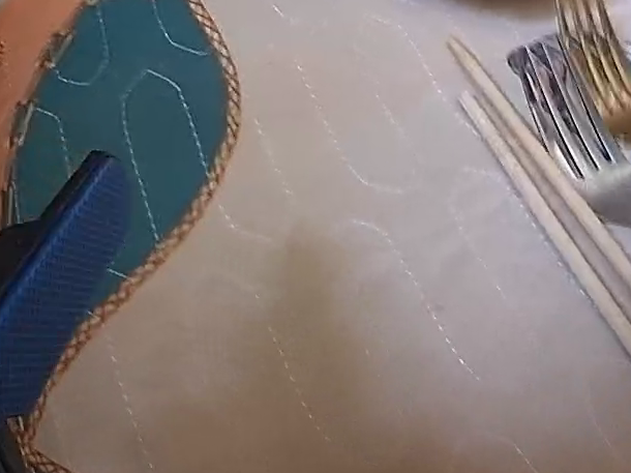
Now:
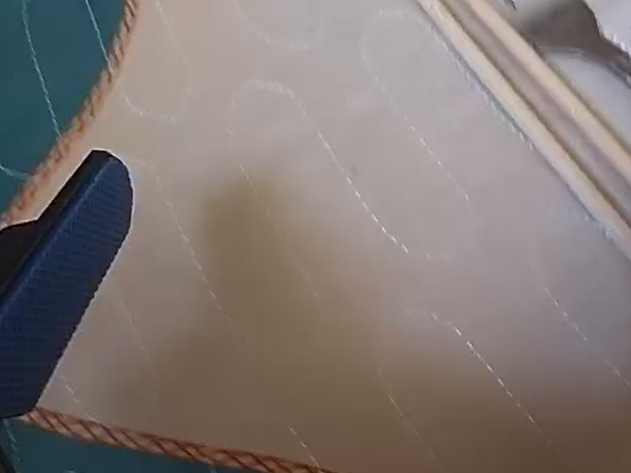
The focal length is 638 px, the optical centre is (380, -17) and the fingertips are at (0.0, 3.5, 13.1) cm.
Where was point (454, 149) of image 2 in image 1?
[525, 296]
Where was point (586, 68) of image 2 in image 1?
out of view
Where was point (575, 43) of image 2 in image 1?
out of view
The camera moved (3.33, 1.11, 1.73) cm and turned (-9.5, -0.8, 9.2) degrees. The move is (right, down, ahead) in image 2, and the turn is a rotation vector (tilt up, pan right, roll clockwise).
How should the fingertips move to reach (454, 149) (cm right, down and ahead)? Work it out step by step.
Same point in image 1: (525, 296)
Lens distortion: too large to triangulate
Depth ≈ 13.9 cm
Right of the camera = (x - centre x) · depth / focal length = (454 - 380) · 13.9 / 638 = 1.6 cm
Down from the camera = (y - centre y) · depth / focal length = (149 - (-17)) · 13.9 / 638 = 3.6 cm
Offset = (right, down, depth) - fingertips = (1.6, 3.6, 13.9) - (0.0, 3.5, 13.1) = (1.6, 0.1, 0.8) cm
Between the fingers? maybe
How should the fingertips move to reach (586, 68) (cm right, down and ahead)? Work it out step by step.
Same point in image 1: out of view, so can't triangulate
Depth ≈ 15.1 cm
Right of the camera ≈ 5.1 cm
Down from the camera ≈ 2.1 cm
Offset = (right, down, depth) - fingertips = (5.1, 2.1, 15.1) - (0.0, 3.5, 13.1) = (5.1, -1.4, 2.0) cm
Between the fingers? no
